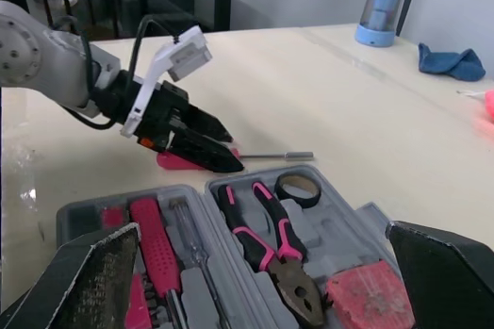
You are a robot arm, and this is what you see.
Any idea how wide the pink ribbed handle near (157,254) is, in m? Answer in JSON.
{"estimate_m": 0.020}

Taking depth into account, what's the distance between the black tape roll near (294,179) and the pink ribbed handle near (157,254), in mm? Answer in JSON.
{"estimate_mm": 155}

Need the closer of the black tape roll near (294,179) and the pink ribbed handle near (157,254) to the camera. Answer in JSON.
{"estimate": "pink ribbed handle"}

